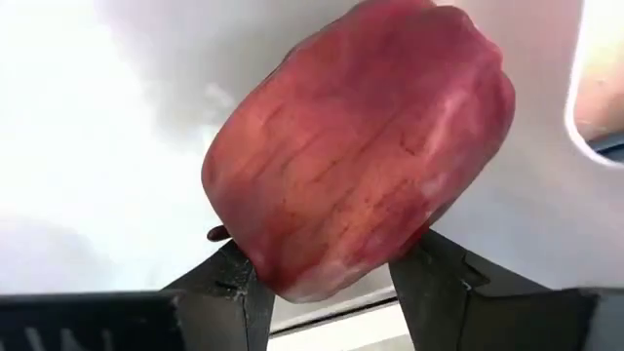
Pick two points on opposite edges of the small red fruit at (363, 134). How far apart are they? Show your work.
Real span ≈ 6.9 cm
Edges: (244, 254), (473, 26)
Apparent span = √((473 − 244)² + (254 − 26)²) = 323 px
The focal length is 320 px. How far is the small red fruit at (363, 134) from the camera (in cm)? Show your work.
Distance from the camera = focal length × real span / apparent span = 320 × 6.9 / 323 = 6.8 cm
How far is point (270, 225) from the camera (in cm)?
7.0
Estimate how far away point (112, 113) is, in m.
0.118
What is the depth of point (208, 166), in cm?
7.6
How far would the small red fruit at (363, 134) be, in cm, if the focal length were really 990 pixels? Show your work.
Distance from the camera = focal length × real span / apparent span = 990 × 6.9 / 323 = 21.1 cm
